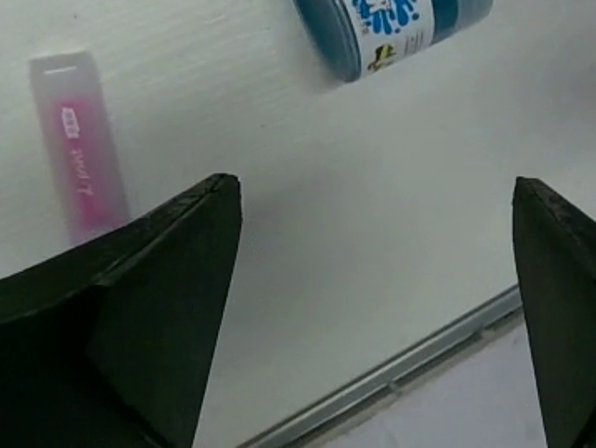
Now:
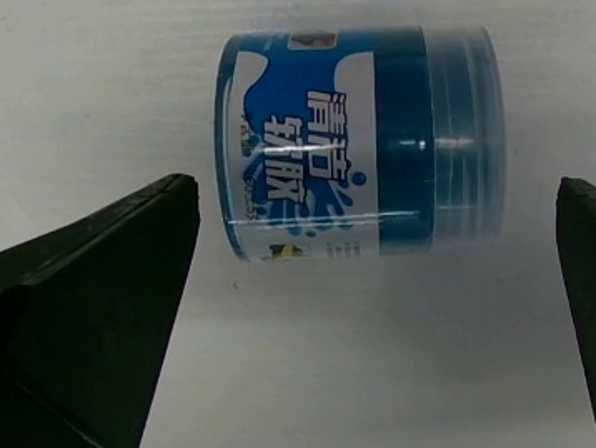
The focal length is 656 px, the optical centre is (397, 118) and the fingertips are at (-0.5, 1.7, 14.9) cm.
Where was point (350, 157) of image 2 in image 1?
out of view
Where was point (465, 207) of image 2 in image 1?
out of view
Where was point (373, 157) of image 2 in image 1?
out of view
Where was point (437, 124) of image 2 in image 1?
out of view
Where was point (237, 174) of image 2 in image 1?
[349, 3]
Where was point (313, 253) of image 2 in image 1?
[397, 50]
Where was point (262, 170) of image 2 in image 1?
out of view
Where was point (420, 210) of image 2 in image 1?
out of view
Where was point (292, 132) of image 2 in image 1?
out of view
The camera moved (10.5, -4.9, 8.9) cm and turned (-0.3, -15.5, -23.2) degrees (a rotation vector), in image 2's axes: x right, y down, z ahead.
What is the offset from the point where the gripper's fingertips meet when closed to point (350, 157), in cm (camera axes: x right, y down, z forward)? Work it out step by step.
Match in image 1: out of view, so can't triangulate
Estimated depth ≈ 15.8 cm
Right of the camera = (x - centre x) * depth / focal length = (350 - 397) * 15.8 / 656 = -1.1 cm
Down from the camera = (y - centre y) * depth / focal length = (157 - 118) * 15.8 / 656 = 0.9 cm
From the fingertips = (right, down, depth) - fingertips = (-1.1, 0.9, 15.8) - (-0.5, 1.7, 14.9) = (-0.6, -0.8, 0.9) cm
If I closed now, would that point be between the fingertips? maybe
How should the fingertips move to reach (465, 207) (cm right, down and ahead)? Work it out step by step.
Match in image 1: out of view, so can't triangulate
Estimated depth ≈ 16.8 cm
Right of the camera = (x - centre x) * depth / focal length = (465 - 397) * 16.8 / 656 = 1.7 cm
Down from the camera = (y - centre y) * depth / focal length = (207 - 118) * 16.8 / 656 = 2.3 cm
From the fingertips = (right, down, depth) - fingertips = (1.7, 2.3, 16.8) - (-0.5, 1.7, 14.9) = (2.2, 0.6, 1.9) cm
If I closed now, would that point be between the fingertips? no
